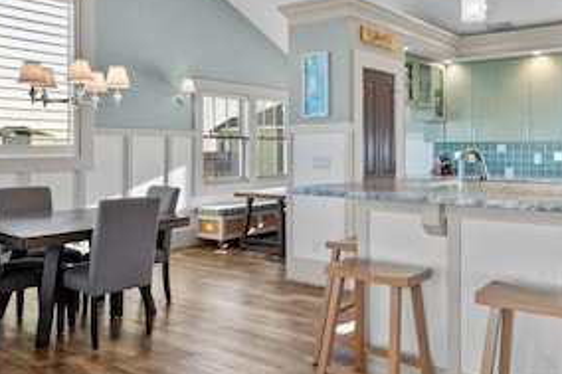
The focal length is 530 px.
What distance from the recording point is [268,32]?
7.25 metres

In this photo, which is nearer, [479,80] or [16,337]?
[16,337]

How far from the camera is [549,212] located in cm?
198

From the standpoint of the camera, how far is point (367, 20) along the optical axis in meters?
4.60

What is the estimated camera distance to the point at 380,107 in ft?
16.0

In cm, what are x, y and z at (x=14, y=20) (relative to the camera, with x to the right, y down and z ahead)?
(-242, -158, 527)

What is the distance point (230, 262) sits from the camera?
5.83 meters

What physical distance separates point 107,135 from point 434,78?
3650 mm

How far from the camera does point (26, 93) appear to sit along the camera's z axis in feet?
17.7

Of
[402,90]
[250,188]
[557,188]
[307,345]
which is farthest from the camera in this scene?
[250,188]

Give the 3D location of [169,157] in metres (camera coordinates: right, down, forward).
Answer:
(-1.25, -0.38, 6.51)

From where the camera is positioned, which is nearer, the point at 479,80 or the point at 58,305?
the point at 58,305

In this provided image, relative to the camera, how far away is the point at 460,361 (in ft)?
7.56

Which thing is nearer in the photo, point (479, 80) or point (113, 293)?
point (113, 293)

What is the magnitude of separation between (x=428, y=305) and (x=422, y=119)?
165 inches

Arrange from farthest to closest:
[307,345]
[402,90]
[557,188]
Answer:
[402,90] → [307,345] → [557,188]

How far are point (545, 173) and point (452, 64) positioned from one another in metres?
1.65

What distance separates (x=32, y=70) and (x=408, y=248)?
9.21 ft

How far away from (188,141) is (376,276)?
4.84 metres

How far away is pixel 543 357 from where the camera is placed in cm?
207

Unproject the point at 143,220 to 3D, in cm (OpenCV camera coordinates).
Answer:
(-84, 19, 361)

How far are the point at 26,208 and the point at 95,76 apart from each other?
1191 millimetres

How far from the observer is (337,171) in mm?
4652
